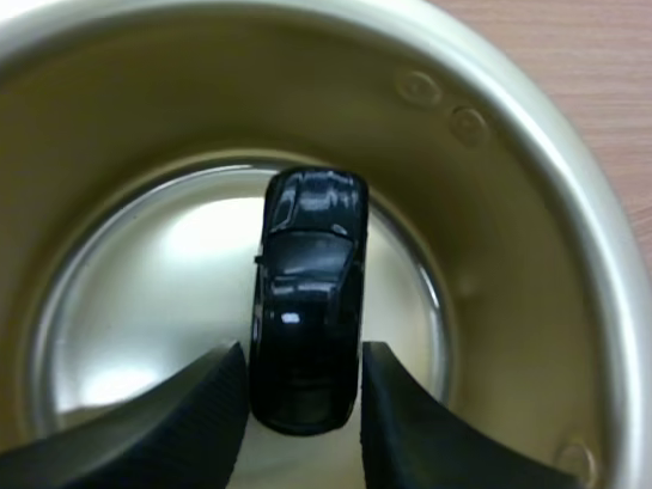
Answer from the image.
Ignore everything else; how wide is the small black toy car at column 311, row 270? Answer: Close to 1.0 in.
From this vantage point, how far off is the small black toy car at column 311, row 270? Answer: Looks like 4.2 in.
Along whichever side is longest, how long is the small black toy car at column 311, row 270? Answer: About 2.6 in.
